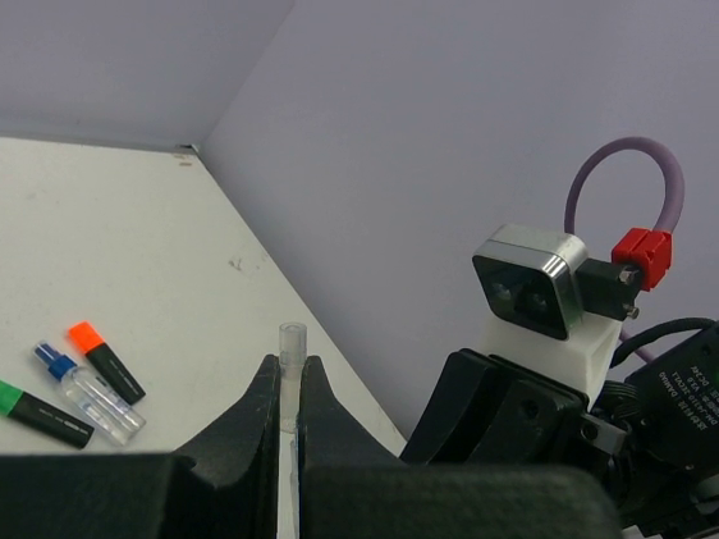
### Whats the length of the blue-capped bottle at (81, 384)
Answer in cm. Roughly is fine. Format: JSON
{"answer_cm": 13}

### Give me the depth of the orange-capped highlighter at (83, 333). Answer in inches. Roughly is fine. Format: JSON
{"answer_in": 21}

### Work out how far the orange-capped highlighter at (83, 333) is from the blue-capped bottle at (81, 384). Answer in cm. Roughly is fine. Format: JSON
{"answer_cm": 7}

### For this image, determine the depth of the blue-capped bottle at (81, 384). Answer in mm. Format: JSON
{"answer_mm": 484}

